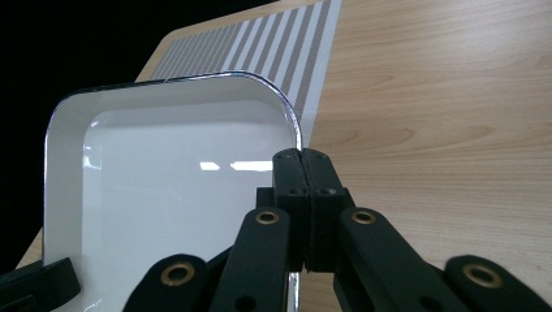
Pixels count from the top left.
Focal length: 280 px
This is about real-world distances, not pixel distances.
How far is the spot at pixel (328, 74) away from the spot at pixel (188, 82)?
=> 18.3 cm
When you look at this photo, can you tell me which of the two, the spot at pixel (159, 87) or the spot at pixel (328, 74), is positioned farther away from the camera that took it?
=> the spot at pixel (328, 74)
How far are the spot at pixel (250, 220) and the spot at pixel (423, 219) from each other?
=> 15.7 cm
Based on this photo, what's the distance between the spot at pixel (464, 63) and the spot at pixel (159, 87)?
=> 23.8 cm
Which one is more distant from the lens: the spot at pixel (464, 63) or the spot at pixel (188, 82)?
=> the spot at pixel (464, 63)
Which sits further from the lens, the spot at pixel (250, 220) or the spot at pixel (423, 219)?
=> the spot at pixel (423, 219)
Please report the distance between the lens and the spot at pixel (503, 160).
=> 18.3 cm
